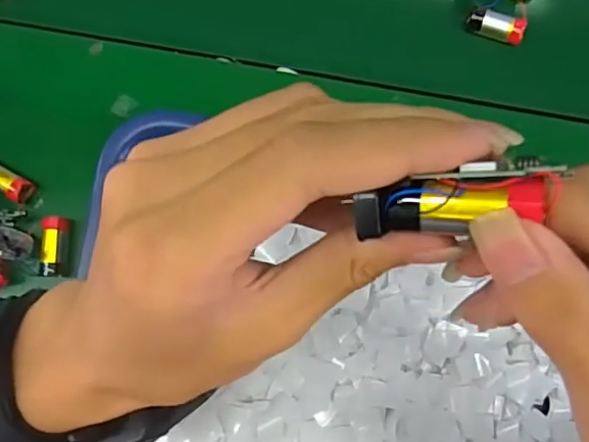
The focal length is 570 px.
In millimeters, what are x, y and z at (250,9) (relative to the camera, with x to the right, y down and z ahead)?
(-42, -211, 596)

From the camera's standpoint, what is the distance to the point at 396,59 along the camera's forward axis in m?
0.647

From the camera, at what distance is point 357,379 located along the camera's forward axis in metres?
0.341

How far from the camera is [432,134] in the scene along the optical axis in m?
0.131

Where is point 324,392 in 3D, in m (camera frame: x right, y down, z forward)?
(0.019, 0.104, 0.340)

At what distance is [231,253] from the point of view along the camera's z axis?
0.424 ft

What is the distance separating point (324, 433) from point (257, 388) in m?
0.048

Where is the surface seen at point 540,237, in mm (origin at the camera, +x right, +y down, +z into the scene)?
(56, 4, 126)

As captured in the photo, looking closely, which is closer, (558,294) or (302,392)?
(558,294)

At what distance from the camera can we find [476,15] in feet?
1.243

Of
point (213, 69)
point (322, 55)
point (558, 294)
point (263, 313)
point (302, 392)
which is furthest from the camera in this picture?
point (322, 55)

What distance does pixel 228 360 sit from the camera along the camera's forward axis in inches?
6.58

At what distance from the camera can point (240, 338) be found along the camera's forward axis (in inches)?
6.34

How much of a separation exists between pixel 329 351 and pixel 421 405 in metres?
0.065

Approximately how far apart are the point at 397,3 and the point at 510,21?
28.3 centimetres

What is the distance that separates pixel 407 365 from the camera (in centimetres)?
34.1

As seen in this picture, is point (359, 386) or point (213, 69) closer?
point (359, 386)

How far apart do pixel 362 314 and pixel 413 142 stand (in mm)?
226

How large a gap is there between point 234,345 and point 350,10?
1.778 feet

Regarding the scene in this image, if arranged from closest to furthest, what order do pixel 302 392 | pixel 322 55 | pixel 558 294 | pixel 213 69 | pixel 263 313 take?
1. pixel 558 294
2. pixel 263 313
3. pixel 302 392
4. pixel 213 69
5. pixel 322 55

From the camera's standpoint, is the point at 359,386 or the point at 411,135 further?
the point at 359,386

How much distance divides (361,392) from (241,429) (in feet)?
0.248

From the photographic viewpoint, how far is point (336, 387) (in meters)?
0.341
